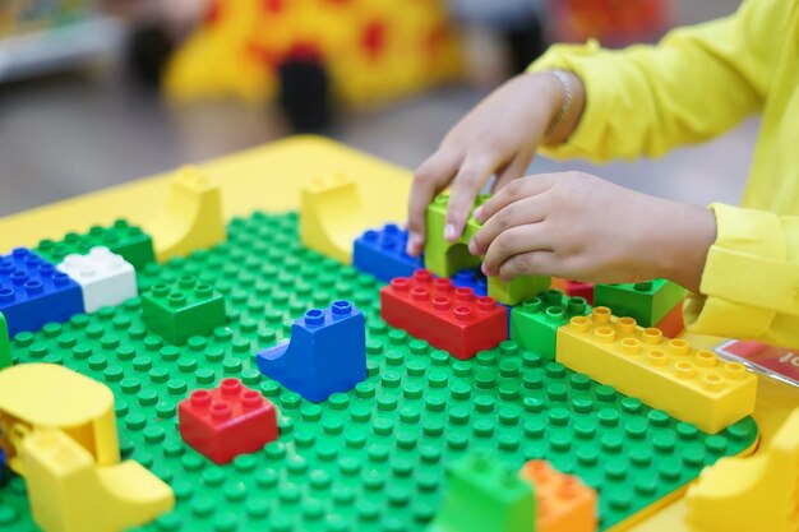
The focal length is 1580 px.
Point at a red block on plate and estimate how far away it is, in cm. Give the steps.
Pixel: (443, 314)
Edges: (380, 292), (507, 336)
Apparent size = √((507 - 380)² + (336 - 292)²) = 134 px
Real size ≈ 5.1 cm
Distance from the camera = focal length × real size / apparent size = 1580 × 5.1 / 134 = 60.1 cm
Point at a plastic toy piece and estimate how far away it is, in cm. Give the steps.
Pixel: (657, 370)
Edges: (558, 329), (752, 408)
Apparent size = √((752 - 558)² + (408 - 329)²) = 209 px
Real size ≈ 7.4 cm
Distance from the camera = focal length × real size / apparent size = 1580 × 7.4 / 209 = 55.9 cm
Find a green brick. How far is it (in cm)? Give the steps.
Pixel: (462, 259)
Edges: (426, 222), (526, 297)
Apparent size = √((526 - 426)² + (297 - 222)²) = 125 px
Real size ≈ 5.1 cm
Distance from the camera = focal length × real size / apparent size = 1580 × 5.1 / 125 = 64.5 cm
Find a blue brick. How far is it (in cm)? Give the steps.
Pixel: (321, 354)
Edges: (275, 379), (364, 325)
Apparent size = √((364 - 275)² + (379 - 325)²) = 104 px
Real size ≈ 3.7 cm
Distance from the camera = focal length × real size / apparent size = 1580 × 3.7 / 104 = 56.2 cm
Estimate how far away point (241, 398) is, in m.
0.539
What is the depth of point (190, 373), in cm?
58.4
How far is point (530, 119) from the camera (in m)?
0.685
